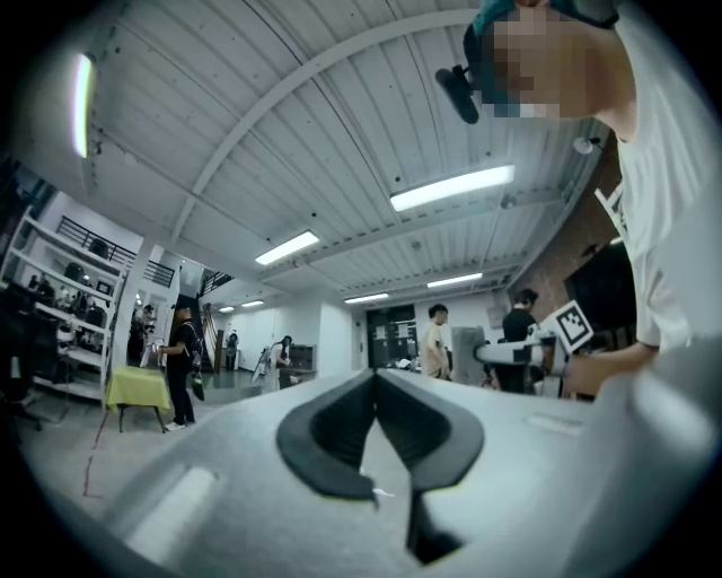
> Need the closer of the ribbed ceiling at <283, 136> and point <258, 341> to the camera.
The ribbed ceiling at <283, 136>
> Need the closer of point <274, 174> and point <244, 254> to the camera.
Point <274, 174>
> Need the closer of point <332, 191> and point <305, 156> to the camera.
Point <305, 156>
